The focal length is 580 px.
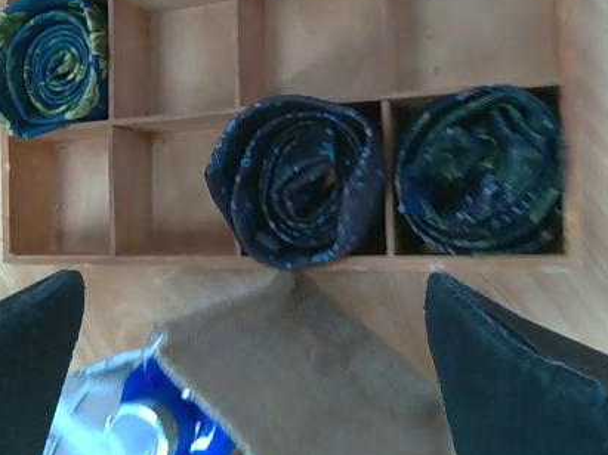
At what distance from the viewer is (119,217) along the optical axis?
1.159 ft

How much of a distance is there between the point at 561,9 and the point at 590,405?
26.2cm

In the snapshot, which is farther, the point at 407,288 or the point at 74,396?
the point at 407,288

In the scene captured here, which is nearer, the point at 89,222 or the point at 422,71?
the point at 422,71

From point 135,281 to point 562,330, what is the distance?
0.272m

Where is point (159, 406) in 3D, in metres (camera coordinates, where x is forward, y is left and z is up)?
(0.221, 0.056, -0.069)

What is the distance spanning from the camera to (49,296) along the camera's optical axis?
0.128 m

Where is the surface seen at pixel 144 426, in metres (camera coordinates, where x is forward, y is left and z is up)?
(0.210, 0.059, -0.073)

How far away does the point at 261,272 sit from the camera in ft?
1.211

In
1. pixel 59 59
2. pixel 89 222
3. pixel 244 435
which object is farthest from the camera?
pixel 89 222

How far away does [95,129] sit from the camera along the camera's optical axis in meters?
0.357

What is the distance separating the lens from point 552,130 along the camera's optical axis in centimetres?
26.2

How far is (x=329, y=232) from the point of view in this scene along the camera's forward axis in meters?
0.305

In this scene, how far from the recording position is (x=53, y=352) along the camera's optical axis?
13.1 centimetres

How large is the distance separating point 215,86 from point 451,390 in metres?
0.293

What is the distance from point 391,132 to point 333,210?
2.00 inches

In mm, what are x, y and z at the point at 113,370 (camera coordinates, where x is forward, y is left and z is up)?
(233, 78, -58)

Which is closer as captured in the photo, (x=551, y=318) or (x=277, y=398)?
(x=277, y=398)

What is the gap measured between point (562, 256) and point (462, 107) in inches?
3.33

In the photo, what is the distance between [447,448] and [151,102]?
280mm

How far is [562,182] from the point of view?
266 mm

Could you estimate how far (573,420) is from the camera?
79mm

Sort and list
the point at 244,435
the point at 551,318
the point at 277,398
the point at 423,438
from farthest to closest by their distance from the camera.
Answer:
the point at 551,318 > the point at 423,438 > the point at 277,398 > the point at 244,435
